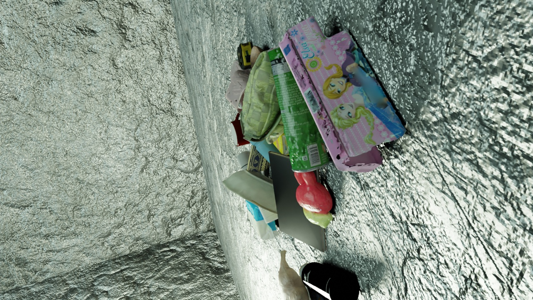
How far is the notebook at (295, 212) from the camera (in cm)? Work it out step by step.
Edges: (272, 152), (321, 251)
True size across the line of sight ≈ 24.6 cm
Size in the image = √((321 - 272)² + (251 - 152)²) = 110 px
Focal length ≈ 380 px
Distance = focal length × true size / size in the image = 380 × 24.6 / 110 = 85.0 cm
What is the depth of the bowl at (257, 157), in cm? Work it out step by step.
Edges: (252, 143), (252, 171)
True size across the line of sight ≈ 7.3 cm
Size in the image = 171 - 143 = 28 px
Distance = focal length × true size / size in the image = 380 × 7.3 / 28 = 99.1 cm
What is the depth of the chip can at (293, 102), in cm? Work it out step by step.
Edges: (278, 47), (305, 172)
True size across the line of sight ≈ 22.7 cm
Size in the image = √((305 - 278)² + (172 - 47)²) = 128 px
Distance = focal length × true size / size in the image = 380 × 22.7 / 128 = 67.4 cm
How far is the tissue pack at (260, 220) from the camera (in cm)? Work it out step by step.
Edges: (247, 200), (270, 239)
True size across the line of sight ≈ 14.9 cm
Size in the image = √((270 - 247)² + (239 - 200)²) = 45 px
Distance = focal length × true size / size in the image = 380 × 14.9 / 45 = 125.8 cm
